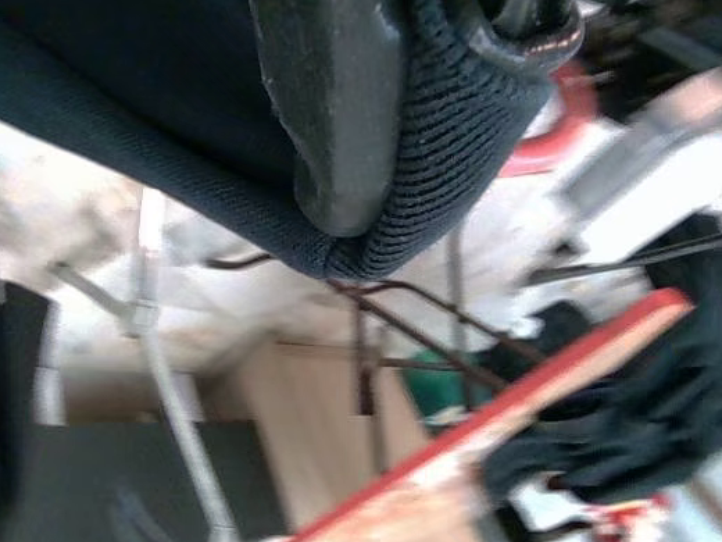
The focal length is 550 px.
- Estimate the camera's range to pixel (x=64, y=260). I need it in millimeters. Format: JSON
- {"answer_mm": 1016}
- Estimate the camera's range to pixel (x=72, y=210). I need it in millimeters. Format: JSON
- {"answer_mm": 949}
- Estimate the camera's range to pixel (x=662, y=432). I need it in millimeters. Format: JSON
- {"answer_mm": 883}
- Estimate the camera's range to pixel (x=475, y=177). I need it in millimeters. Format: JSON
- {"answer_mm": 72}
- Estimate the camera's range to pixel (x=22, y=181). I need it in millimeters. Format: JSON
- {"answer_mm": 881}
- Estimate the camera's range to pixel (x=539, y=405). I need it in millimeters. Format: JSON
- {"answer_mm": 799}
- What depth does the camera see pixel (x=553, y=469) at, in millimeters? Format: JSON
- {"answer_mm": 909}
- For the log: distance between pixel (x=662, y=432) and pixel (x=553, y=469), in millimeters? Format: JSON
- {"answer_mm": 175}
